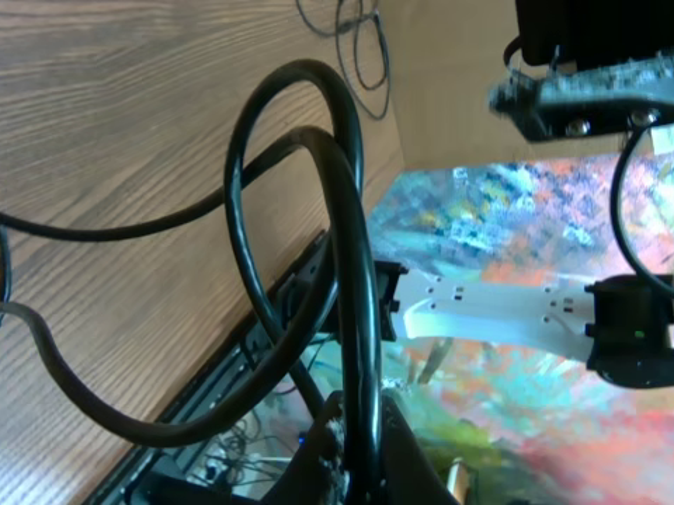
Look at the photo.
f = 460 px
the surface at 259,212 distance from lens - 22 in.
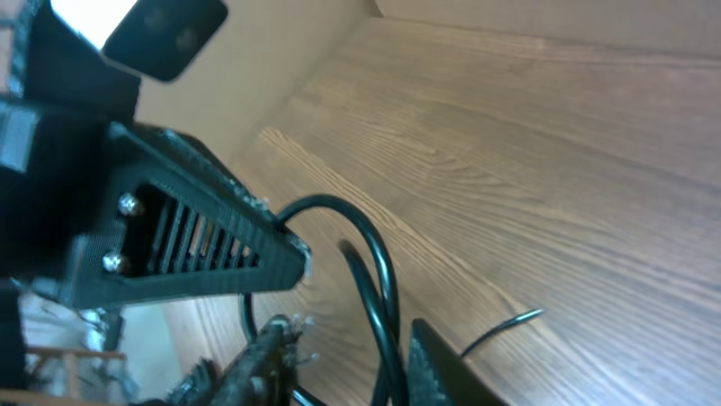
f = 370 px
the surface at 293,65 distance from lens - 35 in.
